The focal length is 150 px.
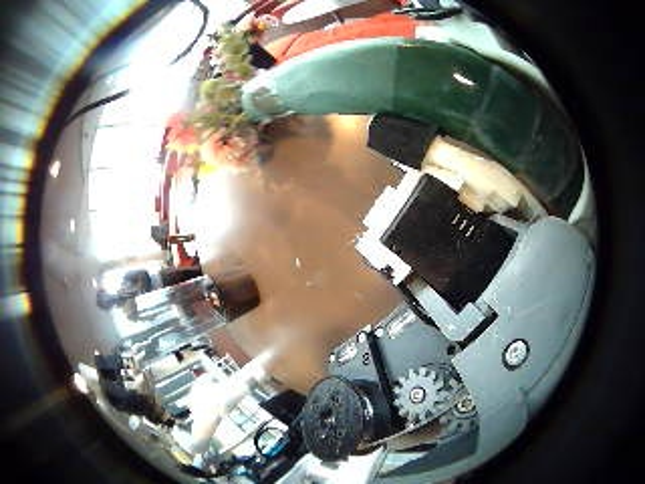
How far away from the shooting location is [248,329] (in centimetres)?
40.6

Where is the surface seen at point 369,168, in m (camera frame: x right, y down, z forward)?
(0.070, -0.093, 0.187)

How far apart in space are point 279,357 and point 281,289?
0.794 feet

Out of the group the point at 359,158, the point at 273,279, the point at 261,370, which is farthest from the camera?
the point at 261,370

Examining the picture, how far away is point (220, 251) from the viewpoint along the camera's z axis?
0.42 meters

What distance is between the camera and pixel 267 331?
35.5cm

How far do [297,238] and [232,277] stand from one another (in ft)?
0.61

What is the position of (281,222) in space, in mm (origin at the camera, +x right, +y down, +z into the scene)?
(-68, -28, 276)

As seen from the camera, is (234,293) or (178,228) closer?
(234,293)

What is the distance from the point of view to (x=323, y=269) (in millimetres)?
243

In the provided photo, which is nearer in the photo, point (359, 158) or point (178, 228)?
point (359, 158)

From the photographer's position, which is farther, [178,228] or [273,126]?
[178,228]

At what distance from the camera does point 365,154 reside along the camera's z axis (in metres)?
0.19

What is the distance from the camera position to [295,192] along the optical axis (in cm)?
25.2

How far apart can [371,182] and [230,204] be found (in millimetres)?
344

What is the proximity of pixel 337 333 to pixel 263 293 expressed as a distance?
0.19 meters

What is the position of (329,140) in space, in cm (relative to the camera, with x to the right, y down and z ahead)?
(1.8, -15.1, 20.9)

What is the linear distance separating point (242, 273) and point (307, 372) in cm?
30.0

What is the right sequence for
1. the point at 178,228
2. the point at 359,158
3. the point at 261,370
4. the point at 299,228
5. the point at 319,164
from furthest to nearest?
1. the point at 178,228
2. the point at 261,370
3. the point at 299,228
4. the point at 319,164
5. the point at 359,158

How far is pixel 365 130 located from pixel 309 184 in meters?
0.12

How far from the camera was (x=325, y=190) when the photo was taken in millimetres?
224

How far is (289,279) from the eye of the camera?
0.932 ft

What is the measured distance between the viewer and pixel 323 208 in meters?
0.23
